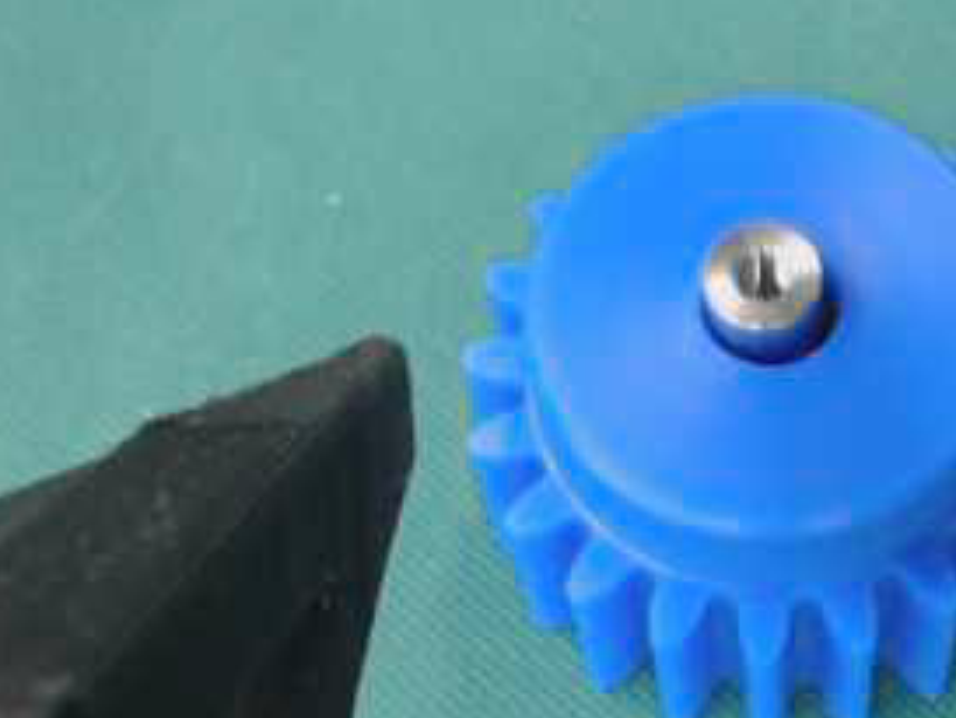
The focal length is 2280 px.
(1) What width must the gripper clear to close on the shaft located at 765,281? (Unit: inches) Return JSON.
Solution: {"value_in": 0.5}
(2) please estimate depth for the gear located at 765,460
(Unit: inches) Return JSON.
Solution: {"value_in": 8.5}
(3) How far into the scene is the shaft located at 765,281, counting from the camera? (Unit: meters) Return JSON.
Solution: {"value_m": 0.222}
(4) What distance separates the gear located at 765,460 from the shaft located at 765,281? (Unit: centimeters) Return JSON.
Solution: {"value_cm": 1.8}
